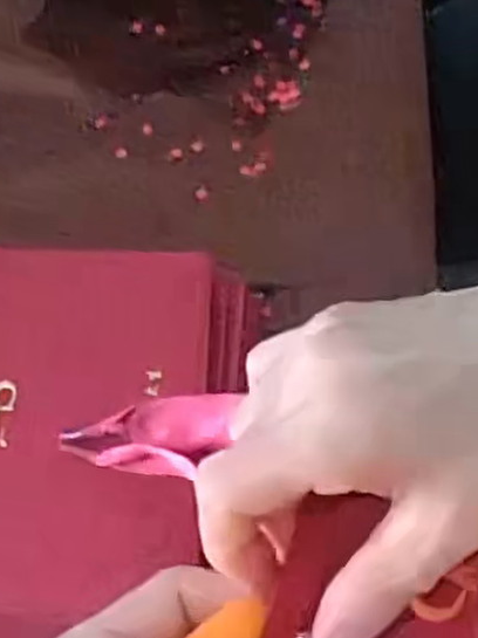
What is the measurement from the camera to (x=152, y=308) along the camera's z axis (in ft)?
1.107

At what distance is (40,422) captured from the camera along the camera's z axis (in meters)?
0.324

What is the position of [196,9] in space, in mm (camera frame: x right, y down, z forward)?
(-23, -170, 476)

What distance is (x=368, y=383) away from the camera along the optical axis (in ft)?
0.655

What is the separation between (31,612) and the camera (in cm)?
30.1

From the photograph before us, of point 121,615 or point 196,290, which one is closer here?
point 121,615

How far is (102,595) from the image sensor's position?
0.301 meters

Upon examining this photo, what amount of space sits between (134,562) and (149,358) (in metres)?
0.075

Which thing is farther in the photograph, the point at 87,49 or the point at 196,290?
the point at 87,49

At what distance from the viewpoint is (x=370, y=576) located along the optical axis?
0.694 feet

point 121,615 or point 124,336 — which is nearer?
point 121,615

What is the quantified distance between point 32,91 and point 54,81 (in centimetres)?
1.3

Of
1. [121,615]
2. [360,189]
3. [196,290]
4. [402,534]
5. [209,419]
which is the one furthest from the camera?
[360,189]

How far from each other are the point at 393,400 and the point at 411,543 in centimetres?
3.8

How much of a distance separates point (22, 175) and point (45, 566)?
20.8cm

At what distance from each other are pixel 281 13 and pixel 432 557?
13.56 inches

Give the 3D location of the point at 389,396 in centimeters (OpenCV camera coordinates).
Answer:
(3.5, 1.8, 19.8)

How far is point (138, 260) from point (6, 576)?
0.418ft

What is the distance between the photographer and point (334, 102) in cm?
45.2

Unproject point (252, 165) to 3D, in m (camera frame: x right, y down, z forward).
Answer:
(0.007, -0.077, 0.433)

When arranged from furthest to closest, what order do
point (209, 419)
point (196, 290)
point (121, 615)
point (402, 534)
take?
1. point (196, 290)
2. point (209, 419)
3. point (121, 615)
4. point (402, 534)

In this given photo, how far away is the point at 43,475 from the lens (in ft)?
1.041

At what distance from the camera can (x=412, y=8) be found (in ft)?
1.588
